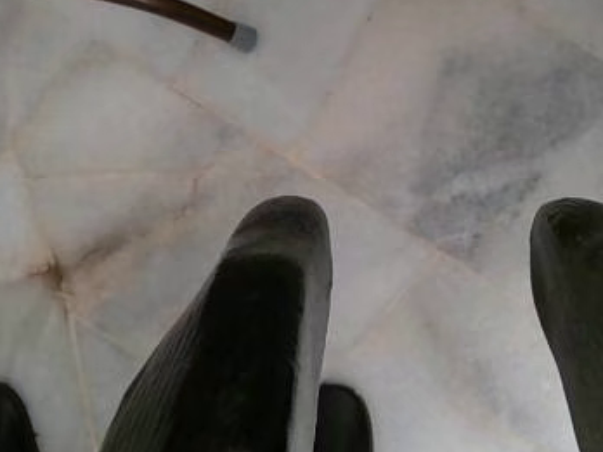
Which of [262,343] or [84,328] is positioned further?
[84,328]

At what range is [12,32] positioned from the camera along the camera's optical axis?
761 mm

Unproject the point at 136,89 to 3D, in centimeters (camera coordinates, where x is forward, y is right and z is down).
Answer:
(73.1, -17.3, -14.4)

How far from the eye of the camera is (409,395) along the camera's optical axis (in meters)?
0.652

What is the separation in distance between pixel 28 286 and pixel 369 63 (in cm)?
40.9

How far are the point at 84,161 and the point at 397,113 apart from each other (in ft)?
1.068

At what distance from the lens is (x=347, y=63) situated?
27.85 inches

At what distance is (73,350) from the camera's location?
69.3 cm

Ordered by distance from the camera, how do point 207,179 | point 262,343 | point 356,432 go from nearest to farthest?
point 262,343 < point 356,432 < point 207,179

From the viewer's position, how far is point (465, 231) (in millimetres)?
669

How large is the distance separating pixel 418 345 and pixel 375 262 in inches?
3.42

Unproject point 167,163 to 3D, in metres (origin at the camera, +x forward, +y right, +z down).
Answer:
(0.715, -0.136, -0.064)

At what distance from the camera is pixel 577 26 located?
685mm

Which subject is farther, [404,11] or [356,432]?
[404,11]

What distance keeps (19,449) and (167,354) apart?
670mm

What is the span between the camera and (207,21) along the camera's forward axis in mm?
674

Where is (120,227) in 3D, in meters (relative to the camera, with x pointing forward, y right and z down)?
(0.709, -0.181, 0.001)

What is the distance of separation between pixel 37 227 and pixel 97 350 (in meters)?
0.141

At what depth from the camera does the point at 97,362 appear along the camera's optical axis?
2.258 ft

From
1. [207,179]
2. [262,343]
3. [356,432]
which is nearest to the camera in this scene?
[262,343]

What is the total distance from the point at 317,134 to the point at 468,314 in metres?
0.228

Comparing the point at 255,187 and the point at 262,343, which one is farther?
the point at 255,187

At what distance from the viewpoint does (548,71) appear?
682 mm
